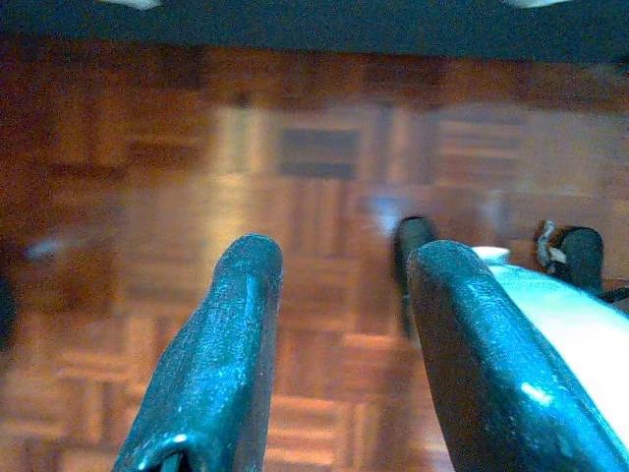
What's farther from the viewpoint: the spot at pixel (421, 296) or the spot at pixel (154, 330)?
the spot at pixel (154, 330)
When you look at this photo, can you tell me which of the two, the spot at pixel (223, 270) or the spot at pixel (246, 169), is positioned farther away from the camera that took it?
the spot at pixel (246, 169)
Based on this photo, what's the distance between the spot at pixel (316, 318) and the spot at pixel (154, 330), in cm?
about 28.6 cm
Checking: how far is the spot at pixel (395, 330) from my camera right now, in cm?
about 68.5 cm
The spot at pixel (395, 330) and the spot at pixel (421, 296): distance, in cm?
about 61.7 cm
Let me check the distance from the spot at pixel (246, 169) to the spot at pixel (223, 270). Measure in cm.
about 59.3 cm
